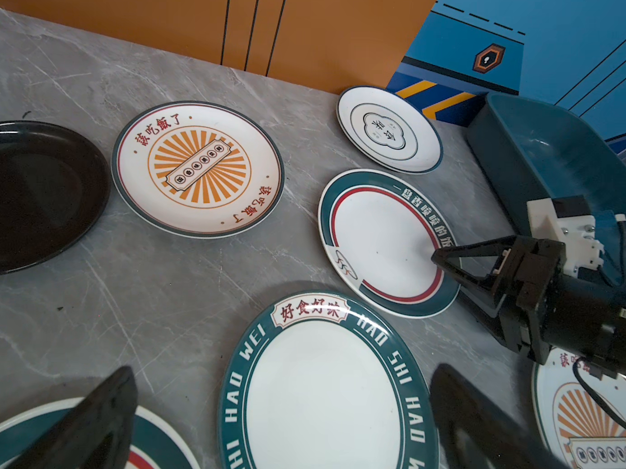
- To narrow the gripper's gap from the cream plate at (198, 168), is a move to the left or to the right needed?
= left
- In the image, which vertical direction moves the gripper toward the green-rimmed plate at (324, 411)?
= down
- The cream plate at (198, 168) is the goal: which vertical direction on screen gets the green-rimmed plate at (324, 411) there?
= up
